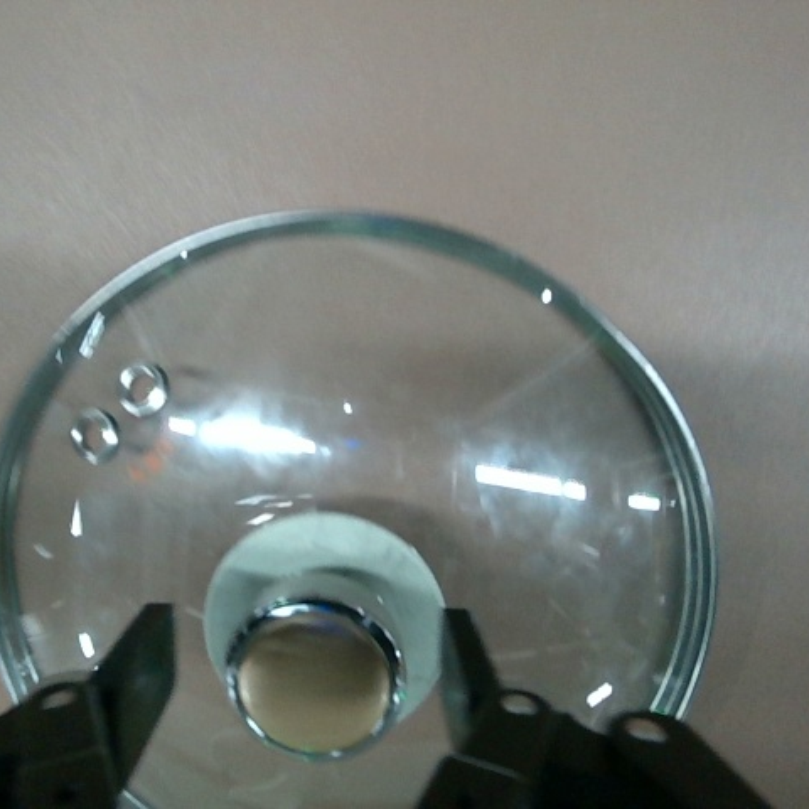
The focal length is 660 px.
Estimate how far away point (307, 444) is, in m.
0.215
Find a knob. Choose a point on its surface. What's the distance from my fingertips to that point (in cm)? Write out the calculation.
Where the fingertips would meet: at (306, 658), depth ≈ 16.4 cm
Knob: at (312, 676), depth ≈ 14.9 cm
Ahead = object depth - fingertip depth = 14.9 - 16.4 = -1.5 cm
Right of the fingertips ≈ 0.2 cm
Down from the fingertips ≈ -0.2 cm
Straight-line distance = sqrt(ahead^2 + right^2 + down^2) = sqrt((-1.5)^2 + 0.2^2 + (-0.2)^2) = 1.5 cm
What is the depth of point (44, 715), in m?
0.107
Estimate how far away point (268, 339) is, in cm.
21.1
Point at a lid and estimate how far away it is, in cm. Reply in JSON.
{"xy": [359, 388], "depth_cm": 21.2}
